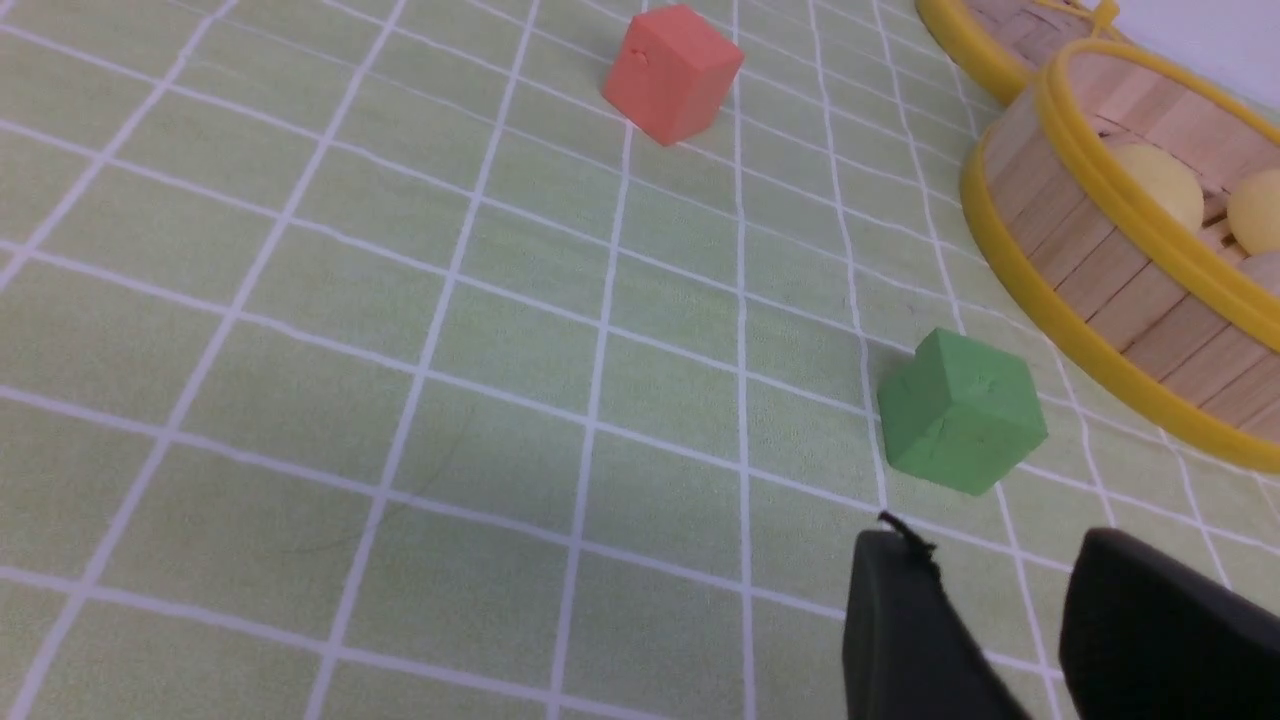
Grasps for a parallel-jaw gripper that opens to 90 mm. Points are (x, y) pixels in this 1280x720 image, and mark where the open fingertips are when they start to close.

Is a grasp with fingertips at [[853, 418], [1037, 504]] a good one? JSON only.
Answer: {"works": true}

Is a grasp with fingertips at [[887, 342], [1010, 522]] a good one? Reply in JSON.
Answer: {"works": true}

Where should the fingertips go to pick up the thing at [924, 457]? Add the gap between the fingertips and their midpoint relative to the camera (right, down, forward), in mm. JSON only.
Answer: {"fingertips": [[847, 383], [1027, 469]], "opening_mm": 70, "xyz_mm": [98, 19, 303]}

